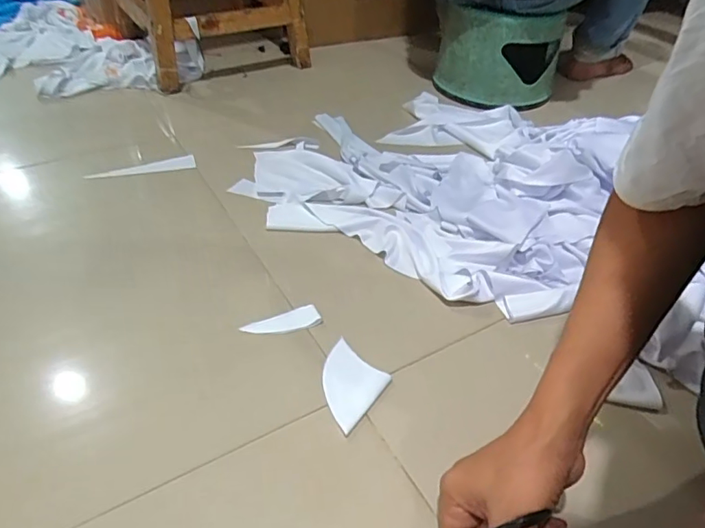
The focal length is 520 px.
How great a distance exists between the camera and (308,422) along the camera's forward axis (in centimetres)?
49.1

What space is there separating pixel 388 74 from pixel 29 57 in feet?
2.407

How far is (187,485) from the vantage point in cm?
43.7

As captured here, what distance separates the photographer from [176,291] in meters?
0.626

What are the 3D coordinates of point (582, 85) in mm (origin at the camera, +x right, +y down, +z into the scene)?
(526, -408, 1157)

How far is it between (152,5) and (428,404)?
809 mm

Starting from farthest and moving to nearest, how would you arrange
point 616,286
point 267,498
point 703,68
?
point 267,498, point 616,286, point 703,68

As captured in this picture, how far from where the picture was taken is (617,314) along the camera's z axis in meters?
0.380

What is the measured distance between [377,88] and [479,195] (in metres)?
0.515

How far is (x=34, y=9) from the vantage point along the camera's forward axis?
118.0 centimetres

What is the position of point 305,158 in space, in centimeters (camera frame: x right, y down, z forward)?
(-7.4, -16.9, 83.3)

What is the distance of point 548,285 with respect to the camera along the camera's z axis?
619mm

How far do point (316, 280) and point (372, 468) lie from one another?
0.246 meters

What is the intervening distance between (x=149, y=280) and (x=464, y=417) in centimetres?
39.7

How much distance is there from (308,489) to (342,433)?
0.194 ft

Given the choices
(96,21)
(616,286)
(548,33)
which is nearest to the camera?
(616,286)

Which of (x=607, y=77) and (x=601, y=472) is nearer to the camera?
(x=601, y=472)

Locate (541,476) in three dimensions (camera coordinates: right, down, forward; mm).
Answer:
(129, 146, 348)

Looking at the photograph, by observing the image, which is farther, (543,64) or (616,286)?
(543,64)

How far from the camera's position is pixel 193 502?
426 millimetres

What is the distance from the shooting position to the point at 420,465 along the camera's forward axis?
1.518ft

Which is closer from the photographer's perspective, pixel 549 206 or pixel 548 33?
pixel 549 206

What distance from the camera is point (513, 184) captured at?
698 millimetres
